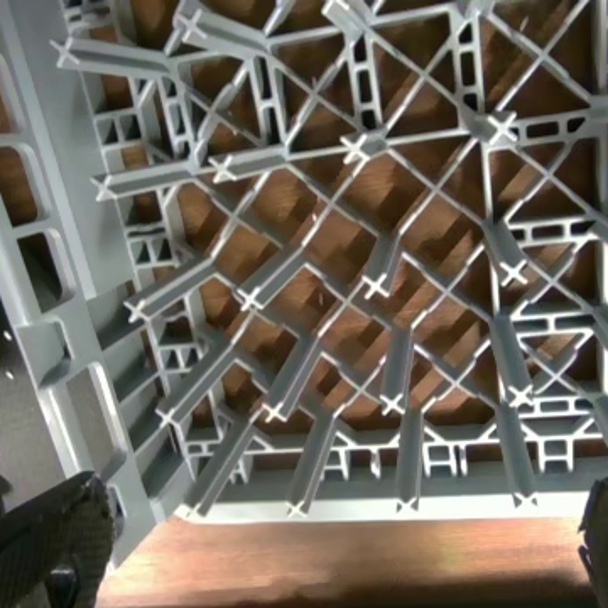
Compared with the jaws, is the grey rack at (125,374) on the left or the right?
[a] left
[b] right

a

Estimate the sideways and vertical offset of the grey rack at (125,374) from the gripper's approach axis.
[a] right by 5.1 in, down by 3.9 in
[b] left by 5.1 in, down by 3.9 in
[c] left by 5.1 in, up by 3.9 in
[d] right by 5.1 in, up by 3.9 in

b

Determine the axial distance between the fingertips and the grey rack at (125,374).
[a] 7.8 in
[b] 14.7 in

a

